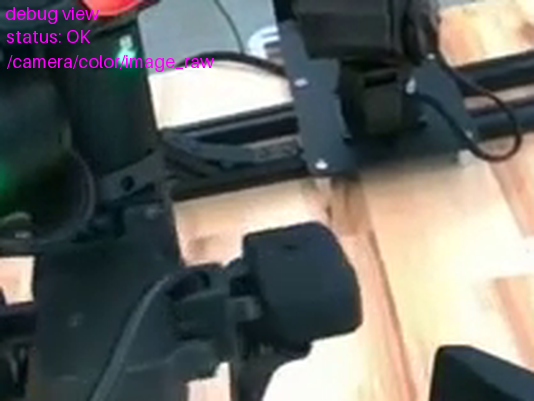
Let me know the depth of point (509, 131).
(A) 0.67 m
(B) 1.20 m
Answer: A
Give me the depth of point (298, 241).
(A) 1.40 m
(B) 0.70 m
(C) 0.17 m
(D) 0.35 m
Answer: D
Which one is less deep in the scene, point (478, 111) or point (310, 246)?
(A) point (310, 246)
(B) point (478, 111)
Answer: A
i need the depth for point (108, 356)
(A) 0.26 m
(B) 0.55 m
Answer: A
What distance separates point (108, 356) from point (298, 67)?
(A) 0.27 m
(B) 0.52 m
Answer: B
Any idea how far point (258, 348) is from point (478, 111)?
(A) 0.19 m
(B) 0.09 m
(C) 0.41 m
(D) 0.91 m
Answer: C
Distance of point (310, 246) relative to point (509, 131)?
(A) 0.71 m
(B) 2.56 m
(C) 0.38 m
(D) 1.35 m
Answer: C
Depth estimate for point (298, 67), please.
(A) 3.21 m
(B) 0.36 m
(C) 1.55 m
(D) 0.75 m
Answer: D
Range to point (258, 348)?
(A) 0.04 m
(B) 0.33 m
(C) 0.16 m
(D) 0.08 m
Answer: B
